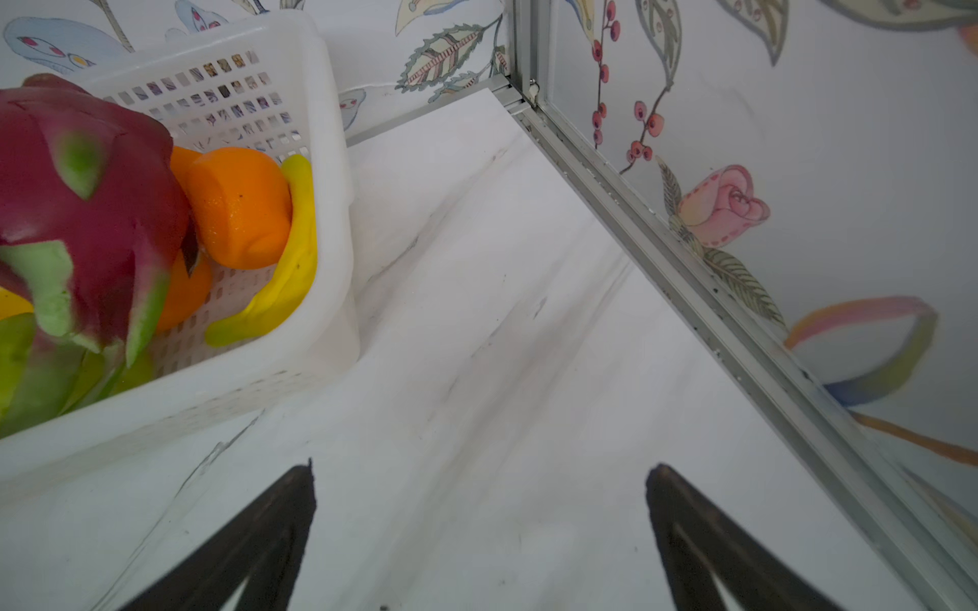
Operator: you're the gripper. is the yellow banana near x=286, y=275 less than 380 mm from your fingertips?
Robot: Yes.
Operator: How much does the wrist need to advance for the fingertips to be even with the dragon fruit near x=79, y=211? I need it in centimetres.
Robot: Around 8.3 cm to go.
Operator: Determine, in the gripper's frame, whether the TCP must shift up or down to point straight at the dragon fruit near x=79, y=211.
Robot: Go up.
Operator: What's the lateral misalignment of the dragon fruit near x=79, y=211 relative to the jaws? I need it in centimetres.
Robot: About 17.4 cm left, I think.
